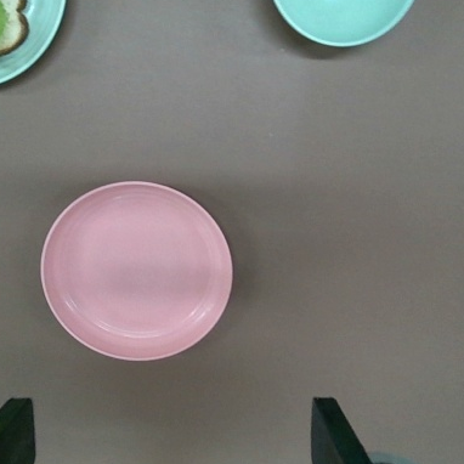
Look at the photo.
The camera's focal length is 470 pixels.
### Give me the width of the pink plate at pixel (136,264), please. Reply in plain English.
Probably around 7.7 inches.

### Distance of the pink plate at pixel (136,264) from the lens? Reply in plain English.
That's 20.1 inches.

